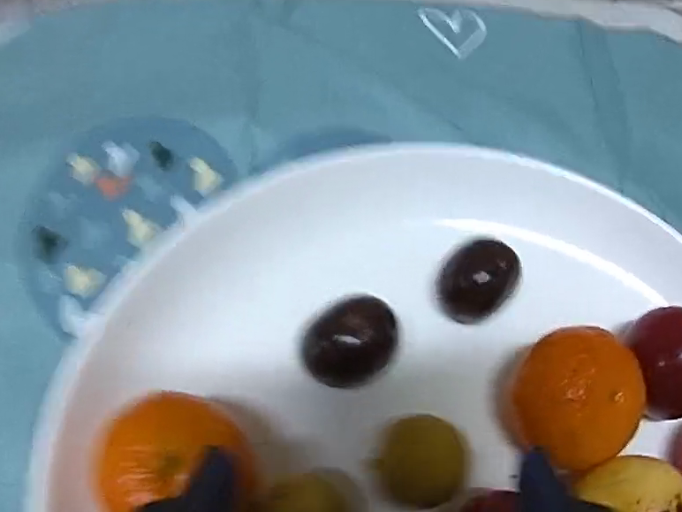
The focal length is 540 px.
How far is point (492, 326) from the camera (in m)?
0.19
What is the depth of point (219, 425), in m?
0.13
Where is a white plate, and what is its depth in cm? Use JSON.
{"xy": [463, 193], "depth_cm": 20.0}
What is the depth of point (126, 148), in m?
0.21
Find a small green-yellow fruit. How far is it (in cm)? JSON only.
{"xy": [423, 460], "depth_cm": 14.7}
